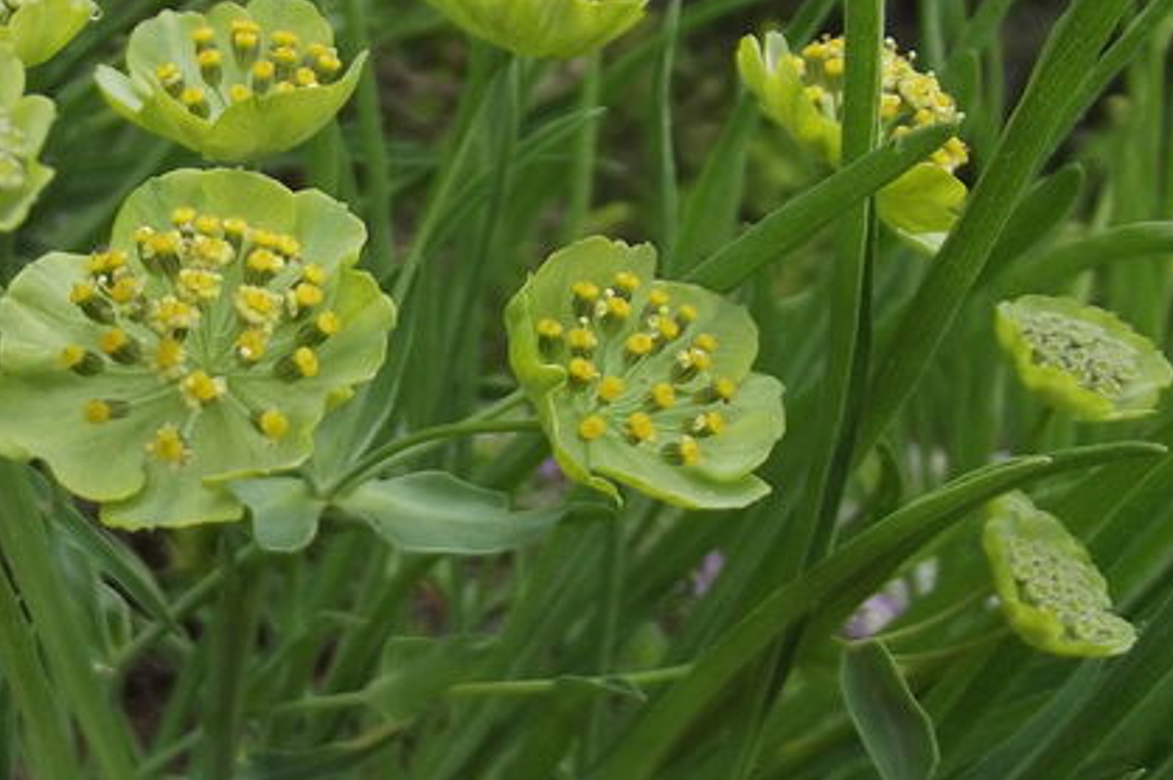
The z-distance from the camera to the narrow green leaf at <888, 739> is 7 inches.
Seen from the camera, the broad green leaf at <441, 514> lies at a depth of 8 inches.
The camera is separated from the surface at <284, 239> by 8 inches.
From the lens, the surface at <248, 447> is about 7 inches away.
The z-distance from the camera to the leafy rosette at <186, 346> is 8 inches.
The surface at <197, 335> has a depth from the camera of 8 inches.
